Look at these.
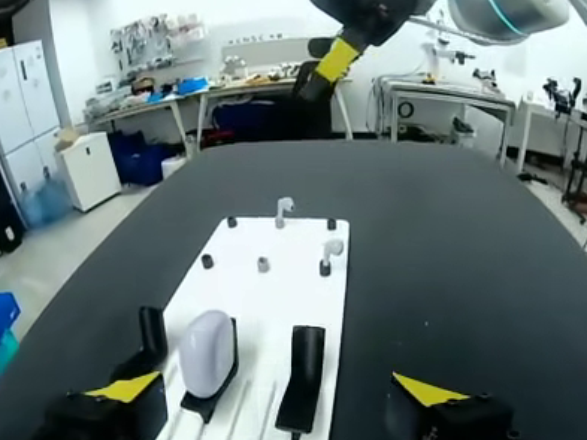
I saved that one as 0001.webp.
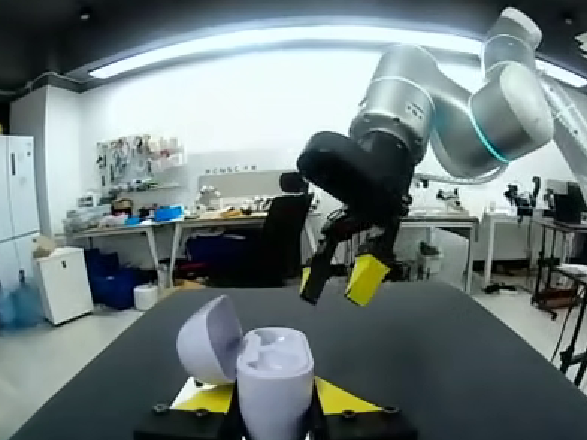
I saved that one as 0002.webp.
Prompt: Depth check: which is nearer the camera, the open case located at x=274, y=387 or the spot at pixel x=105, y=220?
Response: the open case located at x=274, y=387

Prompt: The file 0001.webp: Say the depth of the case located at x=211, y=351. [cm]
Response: around 17 centimetres

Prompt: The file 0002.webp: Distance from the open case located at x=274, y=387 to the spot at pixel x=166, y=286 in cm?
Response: around 279 centimetres

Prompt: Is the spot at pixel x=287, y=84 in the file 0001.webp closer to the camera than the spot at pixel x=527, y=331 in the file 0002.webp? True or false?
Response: false

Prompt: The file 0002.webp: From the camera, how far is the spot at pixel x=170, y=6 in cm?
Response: around 234 centimetres

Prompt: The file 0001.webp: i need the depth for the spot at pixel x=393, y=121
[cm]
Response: around 221 centimetres

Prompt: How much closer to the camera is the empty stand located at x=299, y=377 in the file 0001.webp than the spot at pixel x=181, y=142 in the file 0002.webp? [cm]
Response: 303 centimetres

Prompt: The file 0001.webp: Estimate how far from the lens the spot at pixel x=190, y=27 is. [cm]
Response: around 270 centimetres

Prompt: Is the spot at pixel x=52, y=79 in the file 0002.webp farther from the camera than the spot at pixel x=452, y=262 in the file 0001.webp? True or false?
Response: true

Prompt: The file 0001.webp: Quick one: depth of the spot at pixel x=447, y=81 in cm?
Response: around 227 centimetres

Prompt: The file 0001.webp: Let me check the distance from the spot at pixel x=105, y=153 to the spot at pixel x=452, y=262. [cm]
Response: around 285 centimetres

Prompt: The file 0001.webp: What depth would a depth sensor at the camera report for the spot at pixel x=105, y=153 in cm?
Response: around 240 centimetres

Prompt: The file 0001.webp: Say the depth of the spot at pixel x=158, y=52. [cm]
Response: around 286 centimetres

